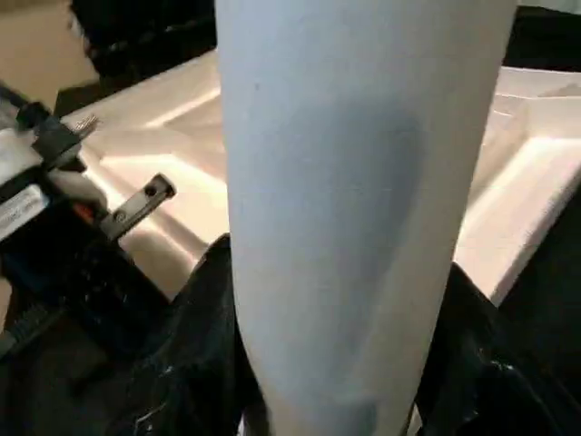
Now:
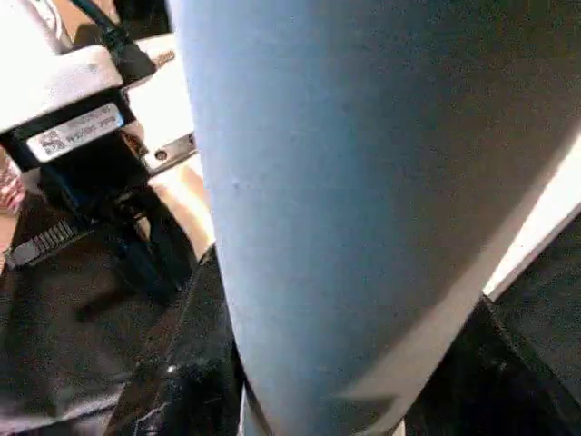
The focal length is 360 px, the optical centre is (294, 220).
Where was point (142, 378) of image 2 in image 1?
on the gripper
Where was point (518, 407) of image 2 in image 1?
on the gripper
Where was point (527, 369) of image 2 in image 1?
on the gripper
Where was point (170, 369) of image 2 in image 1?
on the gripper
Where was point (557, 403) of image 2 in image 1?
on the gripper
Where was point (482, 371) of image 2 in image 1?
on the gripper
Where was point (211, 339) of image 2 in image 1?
on the gripper
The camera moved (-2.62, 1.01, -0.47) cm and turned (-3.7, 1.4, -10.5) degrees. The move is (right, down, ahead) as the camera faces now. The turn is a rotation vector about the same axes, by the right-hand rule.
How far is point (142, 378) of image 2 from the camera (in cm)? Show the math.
Same point in image 1: it moves with the camera, so can't triangulate
Estimated depth ≈ 6.1 cm
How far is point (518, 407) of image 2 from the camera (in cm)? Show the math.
Same point in image 1: it moves with the camera, so can't triangulate
Estimated depth ≈ 6.1 cm
